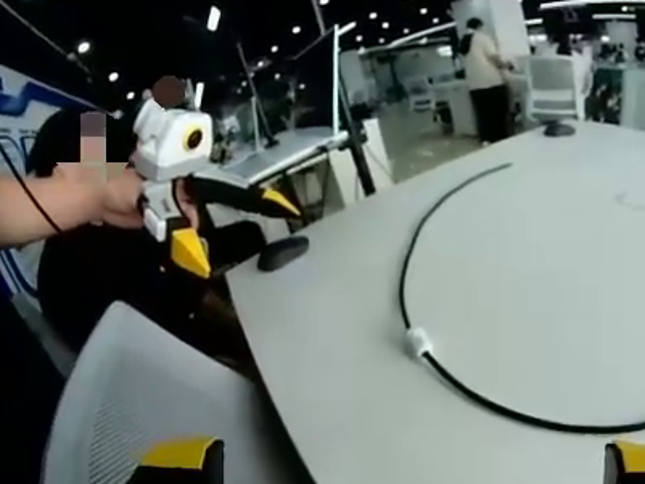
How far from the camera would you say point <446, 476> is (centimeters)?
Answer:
18.3
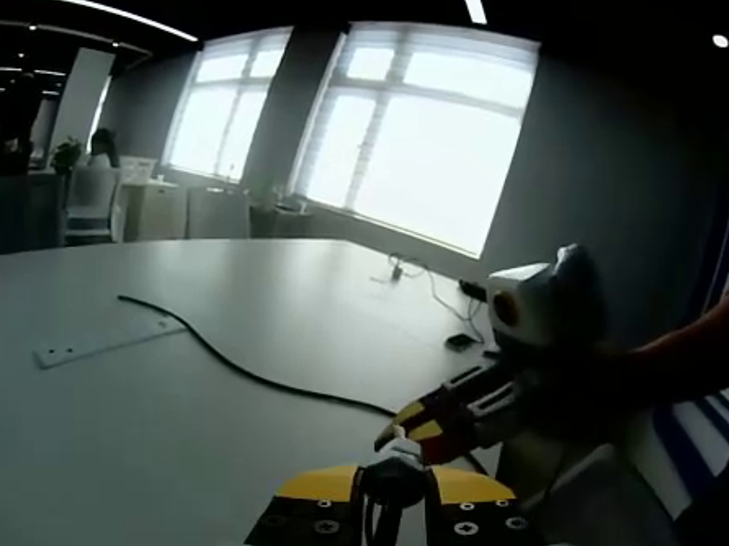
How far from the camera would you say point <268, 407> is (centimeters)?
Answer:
44.1
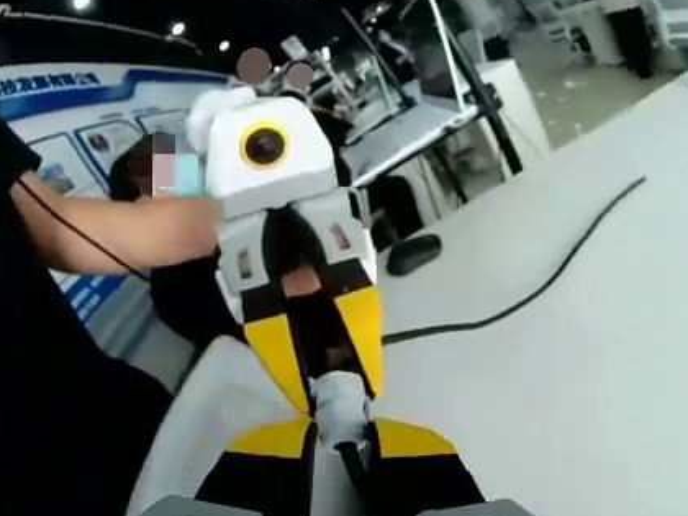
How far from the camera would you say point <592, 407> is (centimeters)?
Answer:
21.4
